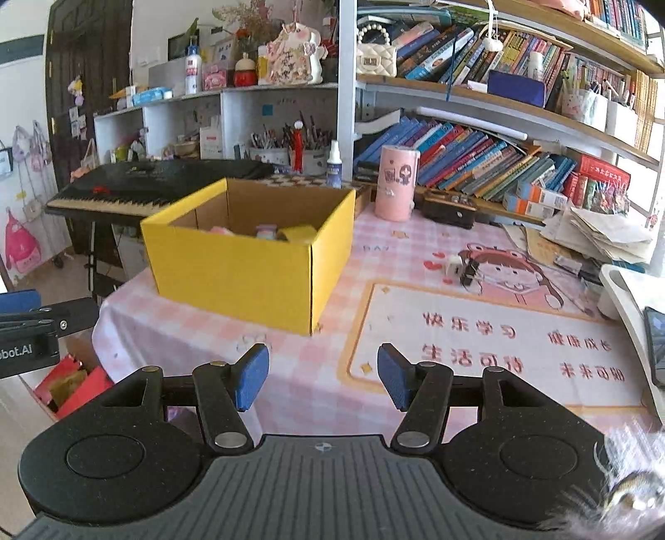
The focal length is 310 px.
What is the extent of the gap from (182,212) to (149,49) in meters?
1.29

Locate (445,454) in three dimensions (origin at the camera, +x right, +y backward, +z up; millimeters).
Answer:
(24, -50, -35)

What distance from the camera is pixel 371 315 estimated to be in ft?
1.28

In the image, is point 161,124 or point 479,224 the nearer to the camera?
point 479,224

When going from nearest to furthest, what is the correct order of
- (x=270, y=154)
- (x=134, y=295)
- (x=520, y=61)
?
1. (x=134, y=295)
2. (x=520, y=61)
3. (x=270, y=154)

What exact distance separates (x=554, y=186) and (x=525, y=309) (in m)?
0.51

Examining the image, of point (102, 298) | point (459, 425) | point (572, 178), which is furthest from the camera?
point (102, 298)

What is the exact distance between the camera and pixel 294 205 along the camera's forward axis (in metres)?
0.50

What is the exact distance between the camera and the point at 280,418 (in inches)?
13.51

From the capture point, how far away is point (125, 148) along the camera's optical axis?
3.592 feet

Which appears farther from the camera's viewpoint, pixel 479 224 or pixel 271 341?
pixel 479 224

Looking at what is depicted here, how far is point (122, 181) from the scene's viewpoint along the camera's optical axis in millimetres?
868

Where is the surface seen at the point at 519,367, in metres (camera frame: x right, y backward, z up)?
(0.239, -0.306, -0.110)

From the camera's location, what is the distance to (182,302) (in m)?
0.39

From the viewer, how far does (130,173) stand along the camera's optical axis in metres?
0.91

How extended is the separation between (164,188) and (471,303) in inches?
31.80

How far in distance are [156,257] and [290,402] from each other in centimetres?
24.6

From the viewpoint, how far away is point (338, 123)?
703 mm

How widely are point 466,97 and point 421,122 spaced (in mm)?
146

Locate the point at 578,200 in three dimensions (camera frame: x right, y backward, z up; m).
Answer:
(0.732, -0.636, 0.214)

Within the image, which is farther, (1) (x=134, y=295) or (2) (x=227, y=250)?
(1) (x=134, y=295)

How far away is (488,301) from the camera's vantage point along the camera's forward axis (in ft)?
1.38

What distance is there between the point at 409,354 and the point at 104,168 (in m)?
1.33
